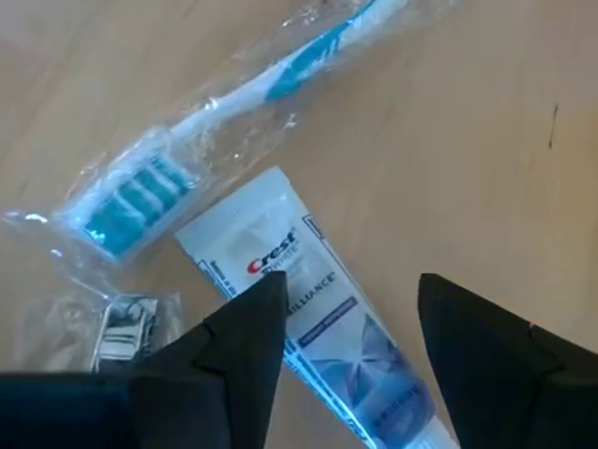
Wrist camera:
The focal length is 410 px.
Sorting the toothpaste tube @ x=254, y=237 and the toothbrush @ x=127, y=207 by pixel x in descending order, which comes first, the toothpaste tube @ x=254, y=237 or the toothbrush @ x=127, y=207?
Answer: the toothpaste tube
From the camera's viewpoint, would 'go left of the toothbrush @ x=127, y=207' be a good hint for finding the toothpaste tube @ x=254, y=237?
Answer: no
